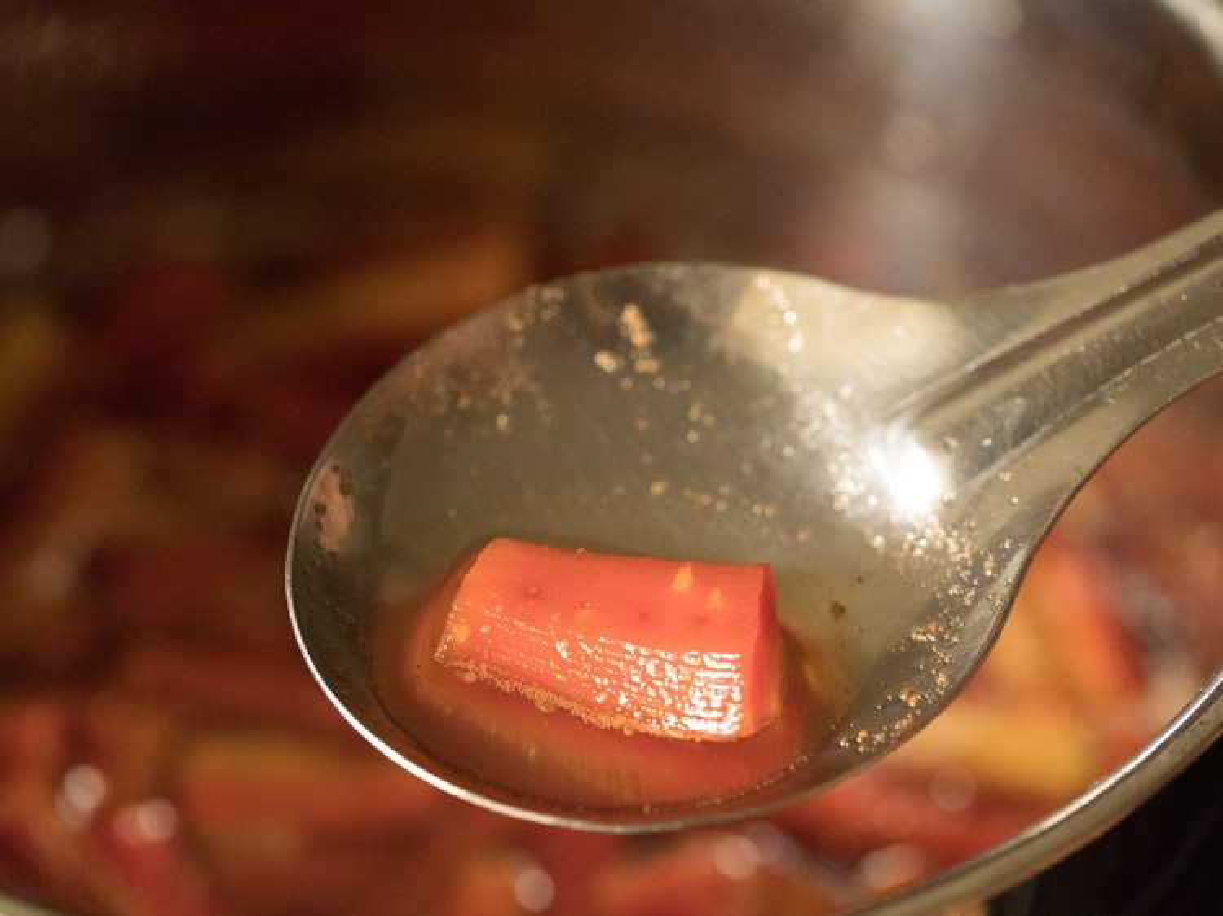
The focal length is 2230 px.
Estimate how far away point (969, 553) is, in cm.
19.4
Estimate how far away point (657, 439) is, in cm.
21.3
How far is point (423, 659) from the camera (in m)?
0.192
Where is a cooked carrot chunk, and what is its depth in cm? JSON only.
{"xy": [620, 639], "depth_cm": 18.8}
